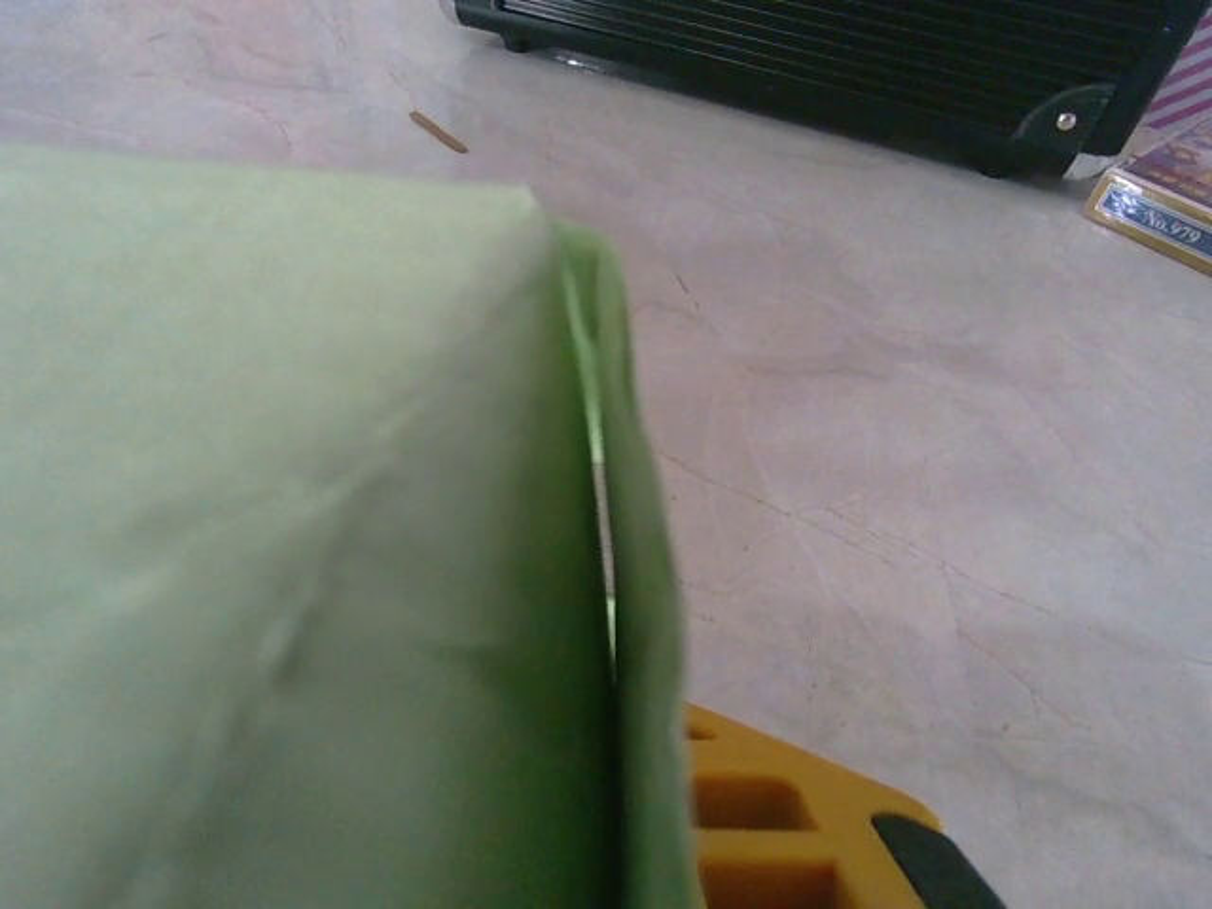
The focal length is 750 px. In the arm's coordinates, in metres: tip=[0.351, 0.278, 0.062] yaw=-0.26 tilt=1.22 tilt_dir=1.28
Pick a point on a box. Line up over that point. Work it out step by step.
Box: pixel (1156, 197)
Where the gripper would land: (586, 854)
Gap right in the picture ≈ 0.204 m
Gap up in the picture ≈ 0.214 m
Picture right, in the arm's axes = (cos(yaw), sin(yaw)) = (cos(-0.26), sin(-0.26)) = (0.966, -0.257)
Picture up, in the arm's axes = (-sin(yaw), cos(yaw)) = (0.257, 0.966)
Move = gap right × picture right + gap up × picture up = 0.204 × (0.966, -0.257) + 0.214 × (0.257, 0.966) = (0.252, 0.154) m
Target = tip + move = (0.351, 0.278) + (0.252, 0.154) = (0.603, 0.432) m
Distance to move = √(0.252² + 0.154²) = 0.295 m
Lined up before moving (within 0.02 m)? 0.295 ≥ 0.02, so no
